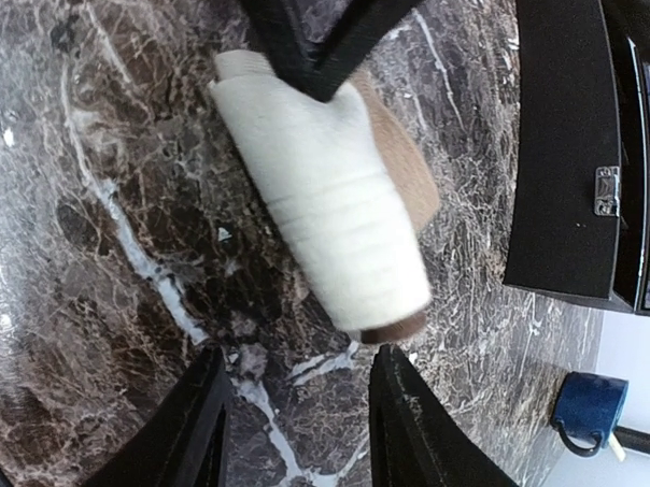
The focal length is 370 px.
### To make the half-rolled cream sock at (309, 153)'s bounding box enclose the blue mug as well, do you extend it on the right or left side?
right

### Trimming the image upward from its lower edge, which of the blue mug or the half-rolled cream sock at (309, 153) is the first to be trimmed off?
the blue mug

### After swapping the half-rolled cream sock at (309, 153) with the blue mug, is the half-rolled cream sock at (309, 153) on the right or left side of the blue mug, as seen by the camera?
right

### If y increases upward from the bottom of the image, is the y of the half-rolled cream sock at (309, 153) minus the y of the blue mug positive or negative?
positive

